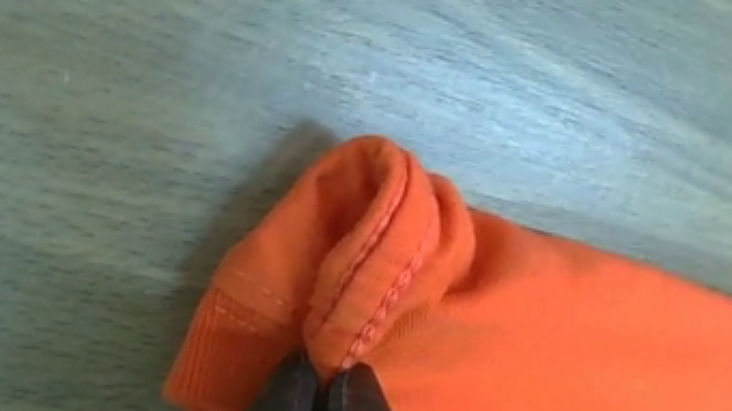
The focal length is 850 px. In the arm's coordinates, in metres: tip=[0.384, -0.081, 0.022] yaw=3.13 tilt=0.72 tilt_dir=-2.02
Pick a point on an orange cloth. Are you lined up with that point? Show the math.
Orange cloth: pixel (582, 388)
Spot straight below the gripper: (314, 360)
Offset right in the image ≈ 0.054 m
Offset up in the image ≈ -0.010 m
Image right, in the arm's axes = (cos(yaw), sin(yaw)) = (cos(3.13), sin(3.13)) = (-1.000, 0.012)
Image up, in the arm's axes = (-sin(yaw), cos(yaw)) = (-0.012, -1.000)
Move = offset right * image right + offset up * image up = 0.054 * (-1.000, 0.012) + (-0.010) * (-0.012, -1.000) = (-0.054, 0.011) m
Goal = tip + move = (0.384, -0.081) + (-0.054, 0.011) = (0.330, -0.070) m
Distance to move = sqrt((-0.054)^2 + 0.011^2) = 0.055 m
Lined up (within 0.02 m)? 0.055 >= 0.02, so no
